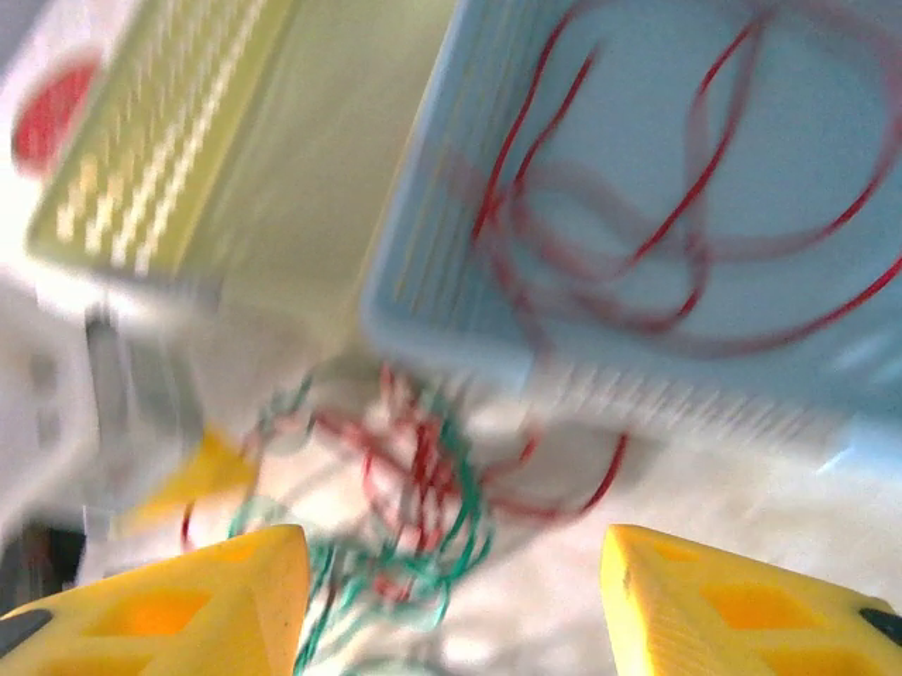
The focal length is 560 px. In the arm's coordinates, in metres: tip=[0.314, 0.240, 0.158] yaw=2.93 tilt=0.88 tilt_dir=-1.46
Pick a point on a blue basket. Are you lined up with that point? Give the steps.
Blue basket: pixel (437, 310)
Going straight down, the gripper lands at: (581, 554)
Offset right in the image ~ -0.045 m
Offset up in the image ~ 0.097 m
Image right, in the arm's axes = (cos(yaw), sin(yaw)) = (cos(2.93), sin(2.93)) = (-0.978, 0.210)
Image up, in the arm's axes = (-sin(yaw), cos(yaw)) = (-0.210, -0.978)
Move = offset right * image right + offset up * image up = -0.045 * (-0.978, 0.210) + 0.097 * (-0.210, -0.978) = (0.024, -0.104) m
Goal = tip + move = (0.314, 0.240) + (0.024, -0.104) = (0.338, 0.136) m
Length of the move = sqrt(0.024**2 + (-0.104)**2) = 0.107 m
Lined up (within 0.02 m)? 0.107 >= 0.02, so no
